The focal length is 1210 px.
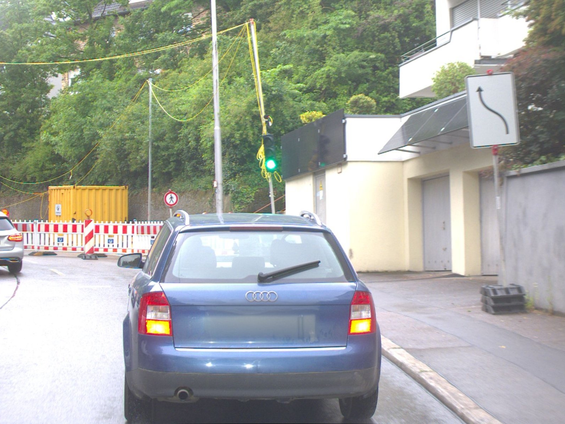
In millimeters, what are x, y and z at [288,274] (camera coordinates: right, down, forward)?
(37, 387, 7570)

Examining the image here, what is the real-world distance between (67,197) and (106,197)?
1.91 meters

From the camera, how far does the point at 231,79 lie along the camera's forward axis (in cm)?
4087

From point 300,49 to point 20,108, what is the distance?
21216 millimetres

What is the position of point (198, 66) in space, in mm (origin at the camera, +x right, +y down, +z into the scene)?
(-3193, -5483, 45905)

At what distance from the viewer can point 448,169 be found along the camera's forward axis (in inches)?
966

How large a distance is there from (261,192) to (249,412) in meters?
29.5

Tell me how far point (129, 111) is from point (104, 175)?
6305 mm

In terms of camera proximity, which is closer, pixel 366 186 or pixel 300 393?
pixel 300 393

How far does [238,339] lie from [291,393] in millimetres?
454

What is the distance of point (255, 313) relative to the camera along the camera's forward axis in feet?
23.5

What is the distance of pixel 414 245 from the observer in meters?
26.4

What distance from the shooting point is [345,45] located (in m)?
38.6

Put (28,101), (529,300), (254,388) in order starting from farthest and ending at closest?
(28,101) → (529,300) → (254,388)

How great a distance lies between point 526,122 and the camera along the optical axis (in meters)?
14.9

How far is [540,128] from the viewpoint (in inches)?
659

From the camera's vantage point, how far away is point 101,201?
4391cm

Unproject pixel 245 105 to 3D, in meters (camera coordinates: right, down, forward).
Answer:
(-1.17, -3.30, 37.87)

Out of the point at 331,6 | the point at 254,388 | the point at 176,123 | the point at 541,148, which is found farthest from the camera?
the point at 176,123

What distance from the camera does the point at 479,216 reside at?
23.3 metres

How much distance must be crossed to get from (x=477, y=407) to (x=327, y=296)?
6.34ft

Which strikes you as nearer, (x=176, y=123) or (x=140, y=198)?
(x=176, y=123)

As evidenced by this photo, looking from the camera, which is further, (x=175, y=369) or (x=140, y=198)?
(x=140, y=198)
